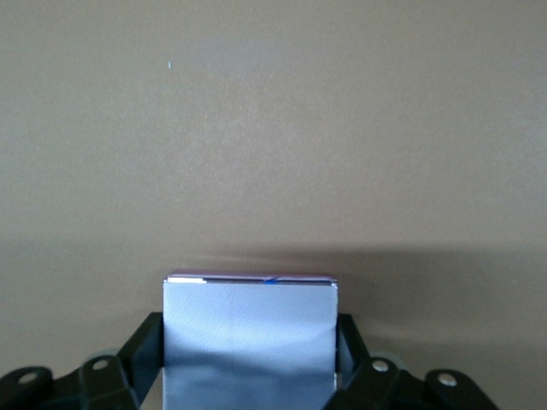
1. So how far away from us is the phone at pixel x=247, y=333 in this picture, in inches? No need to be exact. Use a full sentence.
The image puts the phone at pixel x=247, y=333 at a depth of 5 inches.
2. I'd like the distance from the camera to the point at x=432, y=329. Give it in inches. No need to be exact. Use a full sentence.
The distance from the camera to the point at x=432, y=329 is 6 inches.
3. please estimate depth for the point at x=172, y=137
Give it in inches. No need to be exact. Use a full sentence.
From where the picture was taken, the point at x=172, y=137 is about 6 inches away.
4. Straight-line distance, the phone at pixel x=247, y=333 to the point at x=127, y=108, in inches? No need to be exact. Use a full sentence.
The 3D distance between the phone at pixel x=247, y=333 and the point at x=127, y=108 comes to 5 inches.
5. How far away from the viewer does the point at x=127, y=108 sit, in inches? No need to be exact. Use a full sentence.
The camera is separated from the point at x=127, y=108 by 6 inches.
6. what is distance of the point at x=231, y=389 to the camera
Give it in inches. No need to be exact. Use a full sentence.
The range from the camera to the point at x=231, y=389 is 5 inches.
